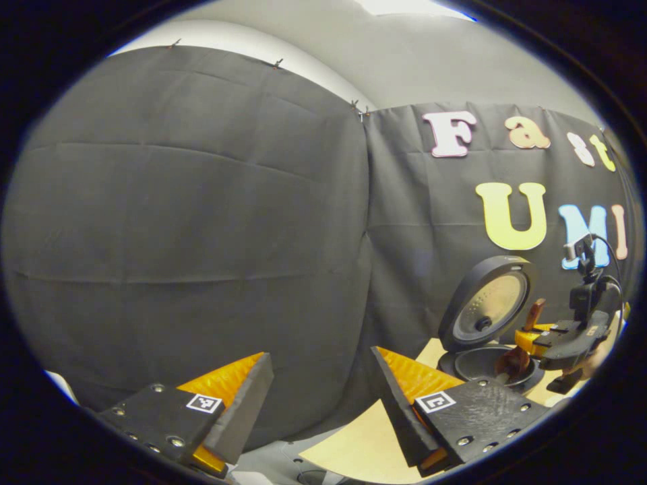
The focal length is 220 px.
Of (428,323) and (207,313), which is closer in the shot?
(207,313)

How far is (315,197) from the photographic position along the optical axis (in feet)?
2.73

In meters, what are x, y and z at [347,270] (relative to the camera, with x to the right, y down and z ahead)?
(0.105, 0.139, 0.930)

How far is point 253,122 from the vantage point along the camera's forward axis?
25.15 inches

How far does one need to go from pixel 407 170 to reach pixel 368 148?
1.013ft

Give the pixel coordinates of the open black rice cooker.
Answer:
(491, 360)

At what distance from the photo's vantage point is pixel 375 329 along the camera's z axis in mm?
953

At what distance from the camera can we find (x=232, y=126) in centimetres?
58.0

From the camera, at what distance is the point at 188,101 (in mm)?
452

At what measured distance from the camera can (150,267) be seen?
410 millimetres

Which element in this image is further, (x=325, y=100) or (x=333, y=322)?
(x=325, y=100)

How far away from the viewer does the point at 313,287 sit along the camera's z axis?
78.7 centimetres

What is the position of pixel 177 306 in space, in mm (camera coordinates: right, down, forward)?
(-384, 190, 449)

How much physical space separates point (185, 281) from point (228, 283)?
0.13 metres

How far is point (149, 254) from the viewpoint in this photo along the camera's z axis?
410mm

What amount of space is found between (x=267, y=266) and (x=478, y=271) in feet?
1.90

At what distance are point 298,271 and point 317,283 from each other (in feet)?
0.35

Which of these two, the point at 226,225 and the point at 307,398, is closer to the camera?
the point at 226,225
